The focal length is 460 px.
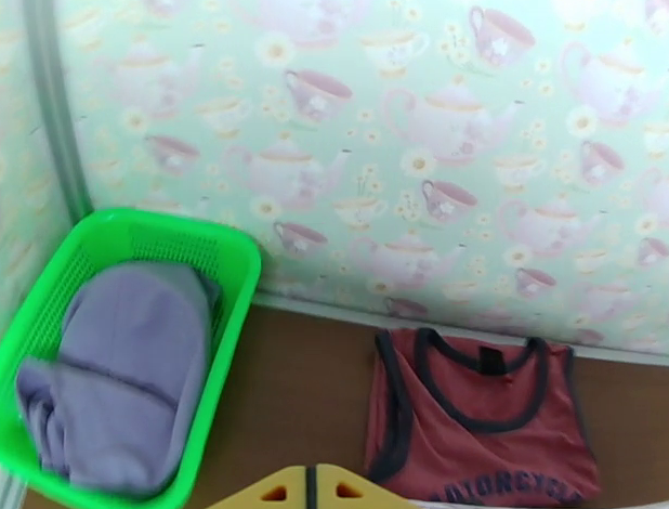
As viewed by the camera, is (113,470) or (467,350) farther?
(467,350)

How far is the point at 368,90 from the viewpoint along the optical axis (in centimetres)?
41.9

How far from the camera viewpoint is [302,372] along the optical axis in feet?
1.81

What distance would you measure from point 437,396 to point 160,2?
532 mm

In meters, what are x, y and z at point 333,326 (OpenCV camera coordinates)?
(-0.001, 0.095, 0.602)

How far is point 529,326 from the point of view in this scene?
64.0cm

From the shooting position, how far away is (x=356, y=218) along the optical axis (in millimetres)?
534

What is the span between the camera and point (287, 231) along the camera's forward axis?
1.835 ft

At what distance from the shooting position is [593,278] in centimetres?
55.9

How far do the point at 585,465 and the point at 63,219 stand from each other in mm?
751

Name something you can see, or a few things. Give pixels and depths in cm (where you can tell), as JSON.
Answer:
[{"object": "crumpled lavender-purple shirt", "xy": [122, 378], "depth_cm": 45.9}, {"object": "green plastic mesh basket", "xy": [236, 269]}]

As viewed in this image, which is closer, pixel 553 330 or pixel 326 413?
pixel 326 413

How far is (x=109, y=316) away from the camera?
1.598 ft

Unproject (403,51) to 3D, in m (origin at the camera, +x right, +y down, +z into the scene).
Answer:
(0.064, -0.186, 0.386)

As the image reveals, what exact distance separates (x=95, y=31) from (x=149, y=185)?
0.685 ft

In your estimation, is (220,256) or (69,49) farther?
(220,256)

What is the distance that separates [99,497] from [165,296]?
25.3cm

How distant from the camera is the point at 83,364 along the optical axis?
1.494 ft
